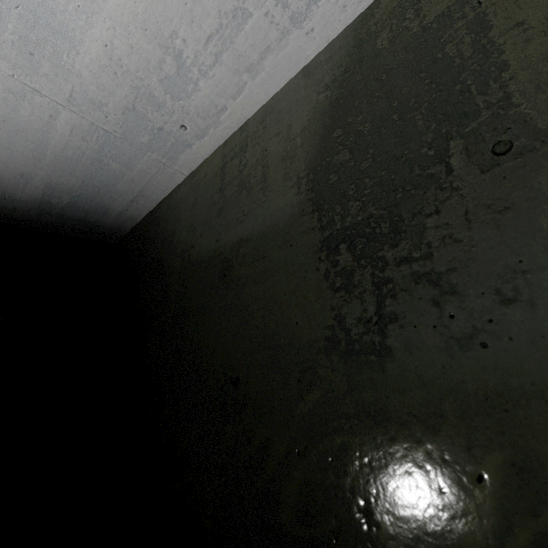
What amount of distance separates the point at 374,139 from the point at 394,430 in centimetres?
86

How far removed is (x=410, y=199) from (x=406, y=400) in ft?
1.74

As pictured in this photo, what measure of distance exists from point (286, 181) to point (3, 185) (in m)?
2.25

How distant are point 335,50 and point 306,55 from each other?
17 centimetres

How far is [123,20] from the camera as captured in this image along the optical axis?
1.16m

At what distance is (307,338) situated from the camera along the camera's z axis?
89 centimetres

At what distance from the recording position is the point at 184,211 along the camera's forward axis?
6.03 feet

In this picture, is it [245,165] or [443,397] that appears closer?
[443,397]

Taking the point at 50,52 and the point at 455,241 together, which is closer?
the point at 455,241

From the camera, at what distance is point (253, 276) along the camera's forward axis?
3.79 feet

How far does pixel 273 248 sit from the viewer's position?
44.0 inches

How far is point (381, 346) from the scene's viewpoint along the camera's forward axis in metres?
0.72

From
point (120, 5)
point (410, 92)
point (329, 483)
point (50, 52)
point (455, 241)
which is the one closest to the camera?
point (455, 241)

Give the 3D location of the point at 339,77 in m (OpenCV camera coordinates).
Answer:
(0.27, -0.81, 1.12)

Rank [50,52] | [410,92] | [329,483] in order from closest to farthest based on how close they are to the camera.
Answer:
[329,483], [410,92], [50,52]

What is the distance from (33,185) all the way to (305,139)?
212 centimetres

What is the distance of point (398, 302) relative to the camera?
0.72 meters

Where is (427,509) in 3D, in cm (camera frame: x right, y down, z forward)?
(32, 49, 57)

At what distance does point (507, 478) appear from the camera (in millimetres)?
503

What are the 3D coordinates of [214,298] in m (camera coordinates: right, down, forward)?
(-0.29, 0.12, 1.31)

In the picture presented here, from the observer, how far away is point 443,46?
83cm

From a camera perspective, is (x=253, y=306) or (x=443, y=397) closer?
(x=443, y=397)

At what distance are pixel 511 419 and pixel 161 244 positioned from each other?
197 cm
